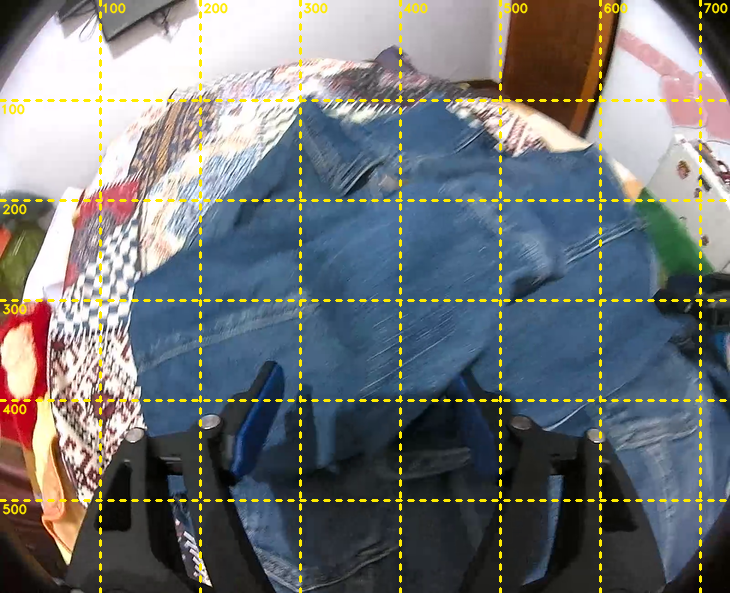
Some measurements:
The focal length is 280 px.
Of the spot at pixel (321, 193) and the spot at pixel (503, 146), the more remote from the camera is the spot at pixel (503, 146).
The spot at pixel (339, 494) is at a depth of 12 cm.
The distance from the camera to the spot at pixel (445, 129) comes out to 24 cm.
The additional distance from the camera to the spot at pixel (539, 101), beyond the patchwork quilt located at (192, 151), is 102 cm.
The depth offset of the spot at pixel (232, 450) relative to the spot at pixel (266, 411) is -3 cm.
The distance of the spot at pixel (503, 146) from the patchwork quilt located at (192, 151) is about 40 cm.
